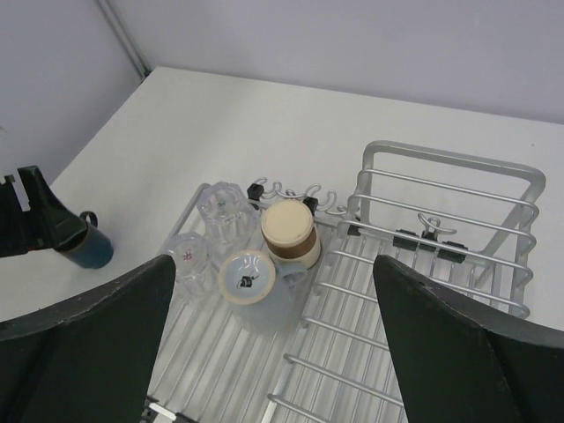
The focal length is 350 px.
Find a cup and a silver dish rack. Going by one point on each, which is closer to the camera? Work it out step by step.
Cup: pixel (286, 225), depth ≈ 42.4 cm
Silver dish rack: pixel (210, 365), depth ≈ 47.4 cm
Compare the depths: 42.4 < 47.4
Closer: cup
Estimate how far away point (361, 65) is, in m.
0.673
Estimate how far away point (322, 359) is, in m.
0.452
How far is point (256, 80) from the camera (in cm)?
80.4
